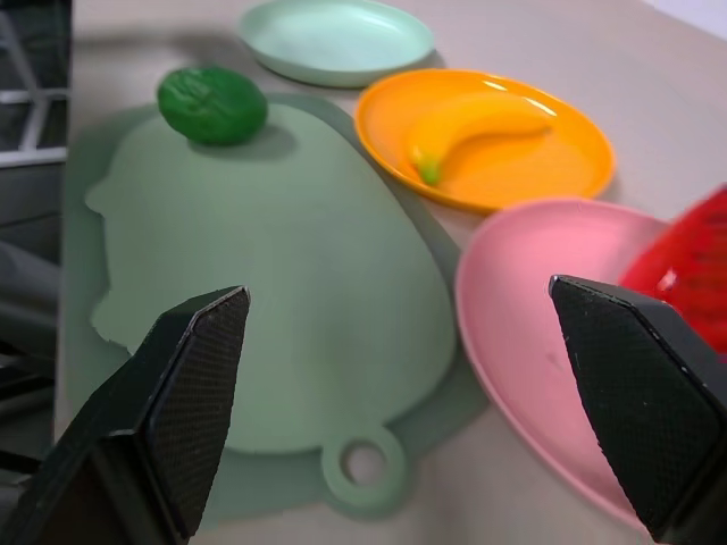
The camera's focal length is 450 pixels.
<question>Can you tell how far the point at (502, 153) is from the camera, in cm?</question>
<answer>34.7 cm</answer>
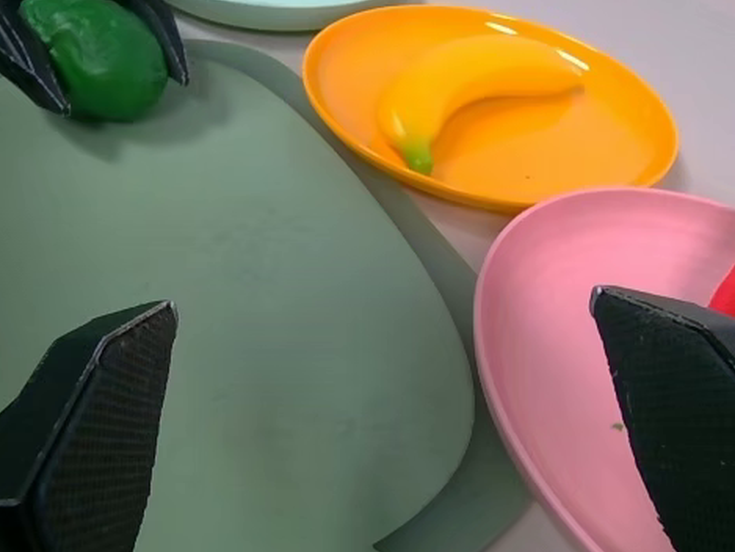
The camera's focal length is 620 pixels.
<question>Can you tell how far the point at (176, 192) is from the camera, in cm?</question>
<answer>26.3 cm</answer>
